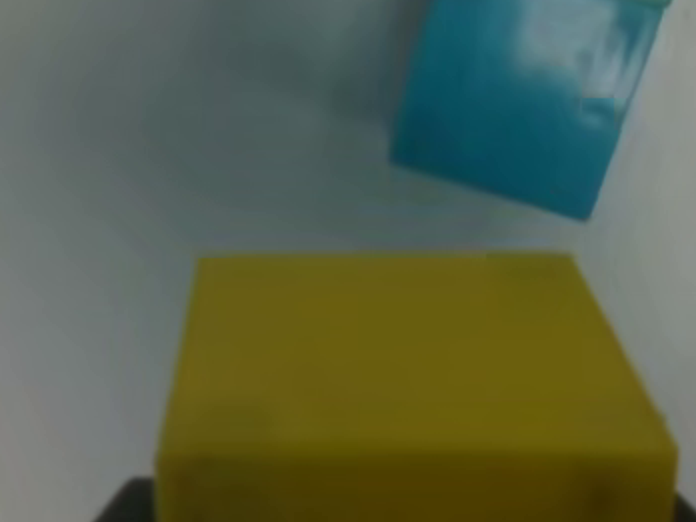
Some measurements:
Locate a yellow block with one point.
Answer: (x=409, y=467)
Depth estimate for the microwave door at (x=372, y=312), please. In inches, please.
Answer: No microwave door in view.
